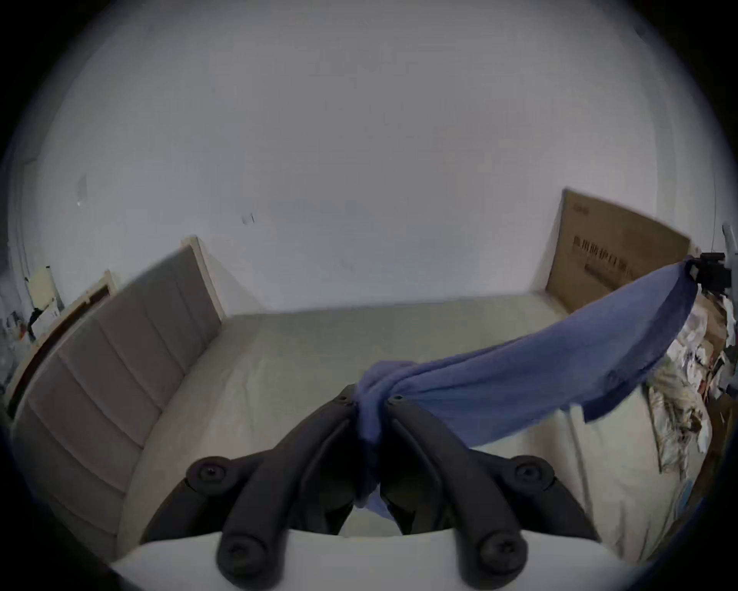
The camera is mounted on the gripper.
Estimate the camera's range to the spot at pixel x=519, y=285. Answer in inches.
About 32.1 in from the camera.
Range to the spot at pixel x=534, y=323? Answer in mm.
About 631 mm from the camera.
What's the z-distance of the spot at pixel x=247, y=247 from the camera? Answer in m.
0.708 m.
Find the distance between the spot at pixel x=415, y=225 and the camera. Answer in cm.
69.5 cm, roughly.
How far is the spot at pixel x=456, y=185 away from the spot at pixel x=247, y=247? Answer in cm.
Roughly 76.3 cm in a straight line.
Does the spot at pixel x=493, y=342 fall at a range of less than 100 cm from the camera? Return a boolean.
True
